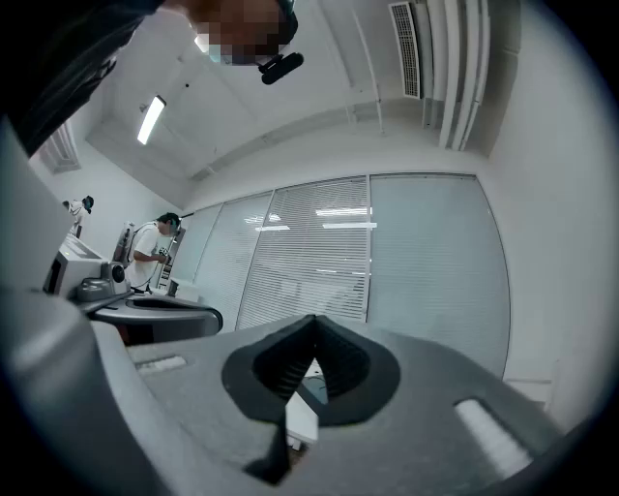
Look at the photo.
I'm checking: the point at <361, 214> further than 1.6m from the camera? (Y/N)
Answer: N
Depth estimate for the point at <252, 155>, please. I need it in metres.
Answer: About 2.67m
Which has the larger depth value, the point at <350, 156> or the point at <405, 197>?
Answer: The point at <350, 156>
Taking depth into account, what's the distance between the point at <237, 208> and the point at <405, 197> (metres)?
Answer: About 2.12m
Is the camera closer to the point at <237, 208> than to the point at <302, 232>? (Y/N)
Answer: N
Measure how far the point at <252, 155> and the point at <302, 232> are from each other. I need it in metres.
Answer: About 2.46m
